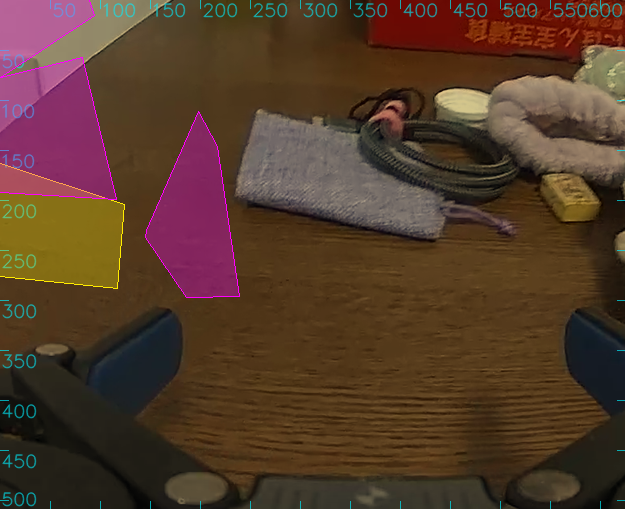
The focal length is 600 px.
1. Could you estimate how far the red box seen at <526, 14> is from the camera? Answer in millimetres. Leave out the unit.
489
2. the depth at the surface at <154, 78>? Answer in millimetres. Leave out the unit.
455
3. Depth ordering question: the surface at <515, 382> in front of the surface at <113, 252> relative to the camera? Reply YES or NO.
YES
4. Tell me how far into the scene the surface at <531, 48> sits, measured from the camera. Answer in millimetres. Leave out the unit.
511
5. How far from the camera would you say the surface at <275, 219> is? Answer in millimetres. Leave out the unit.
298
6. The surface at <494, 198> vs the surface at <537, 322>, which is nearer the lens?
surface at <537, 322>
